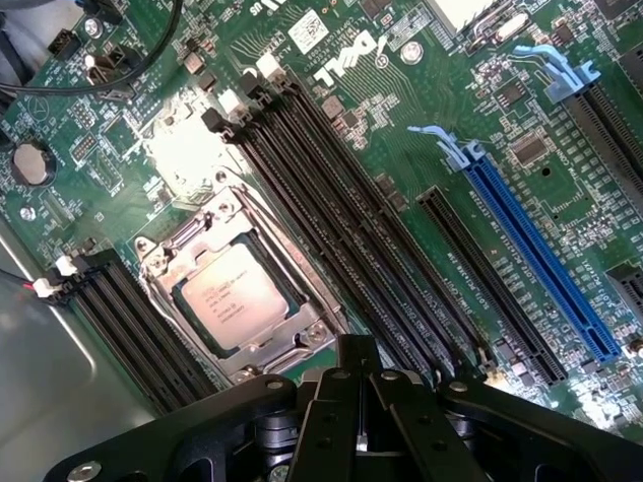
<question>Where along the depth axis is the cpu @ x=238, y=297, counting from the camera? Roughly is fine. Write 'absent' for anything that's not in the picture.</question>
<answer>18 cm</answer>
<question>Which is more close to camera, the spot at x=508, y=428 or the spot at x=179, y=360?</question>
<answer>The spot at x=508, y=428</answer>
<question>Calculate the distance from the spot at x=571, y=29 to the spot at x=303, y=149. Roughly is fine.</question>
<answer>10 cm</answer>
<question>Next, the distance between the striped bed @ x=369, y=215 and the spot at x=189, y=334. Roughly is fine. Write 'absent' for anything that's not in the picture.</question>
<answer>absent</answer>
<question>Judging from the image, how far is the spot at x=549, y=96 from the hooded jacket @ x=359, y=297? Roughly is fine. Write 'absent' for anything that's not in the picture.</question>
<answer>absent</answer>
